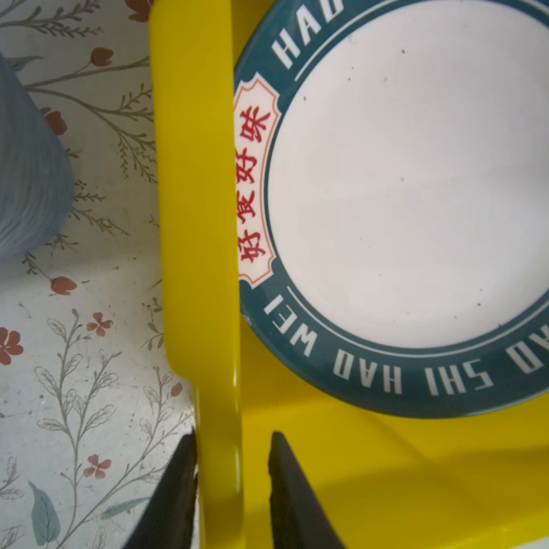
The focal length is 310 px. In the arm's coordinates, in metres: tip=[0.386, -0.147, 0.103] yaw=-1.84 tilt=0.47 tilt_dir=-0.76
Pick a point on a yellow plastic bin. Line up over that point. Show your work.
Yellow plastic bin: pixel (497, 479)
Where the gripper would land: (228, 453)
Error right in the image ≈ 0.123 m
Error up in the image ≈ -0.035 m
Image right, in the arm's axes = (cos(yaw), sin(yaw)) = (cos(-1.84), sin(-1.84)) = (-0.266, -0.964)
Image up, in the arm's axes = (-sin(yaw), cos(yaw)) = (0.964, -0.266)
Move = error right · image right + error up · image up = 0.123 · (-0.266, -0.964) + (-0.035) · (0.964, -0.266) = (-0.066, -0.109) m
Target = tip + move = (0.386, -0.147) + (-0.066, -0.109) = (0.320, -0.256) m
Distance to move = √((-0.066)² + (-0.109)²) = 0.127 m
Lined up to begin with (within 0.02 m)? 0.127 ≥ 0.02, so no
